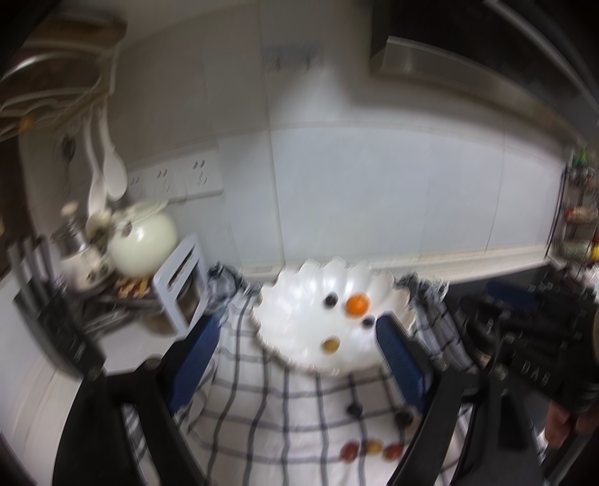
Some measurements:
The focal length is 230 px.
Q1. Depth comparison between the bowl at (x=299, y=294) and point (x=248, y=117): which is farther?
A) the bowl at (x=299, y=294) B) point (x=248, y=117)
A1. A)

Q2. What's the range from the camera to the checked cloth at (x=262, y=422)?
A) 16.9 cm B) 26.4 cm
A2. B)

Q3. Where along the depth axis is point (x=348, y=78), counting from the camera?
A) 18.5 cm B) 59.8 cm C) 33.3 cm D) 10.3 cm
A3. C)

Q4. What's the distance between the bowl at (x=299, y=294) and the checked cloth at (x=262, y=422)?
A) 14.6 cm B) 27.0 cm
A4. B)

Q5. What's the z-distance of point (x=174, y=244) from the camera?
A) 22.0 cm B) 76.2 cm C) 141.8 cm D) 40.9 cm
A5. D)

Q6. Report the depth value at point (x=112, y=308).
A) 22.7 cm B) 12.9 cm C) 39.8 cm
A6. C)

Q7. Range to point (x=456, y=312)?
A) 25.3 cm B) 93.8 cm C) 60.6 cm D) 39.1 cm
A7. D)

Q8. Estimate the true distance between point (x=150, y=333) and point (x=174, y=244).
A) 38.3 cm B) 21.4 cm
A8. B)

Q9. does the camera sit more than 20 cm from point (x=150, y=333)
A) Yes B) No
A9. A)

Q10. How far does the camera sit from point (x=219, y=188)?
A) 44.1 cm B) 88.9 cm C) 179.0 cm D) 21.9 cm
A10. A)

